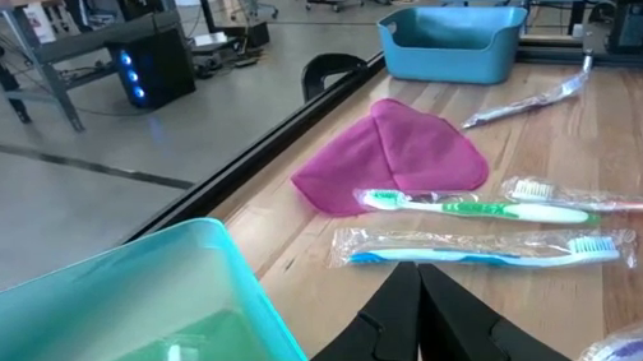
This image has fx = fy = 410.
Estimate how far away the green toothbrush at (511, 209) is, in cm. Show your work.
Actual span ~ 19.3 cm
Opposite edges: (358, 197), (597, 216)
Apparent span = sqrt((597 - 358)**2 + (216 - 197)**2) = 240 px
Depth = focal length * actual span / apparent span = 410 * 19.3 / 240 = 33.0 cm
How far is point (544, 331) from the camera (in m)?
0.242
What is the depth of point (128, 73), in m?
3.177
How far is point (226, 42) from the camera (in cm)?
431.9
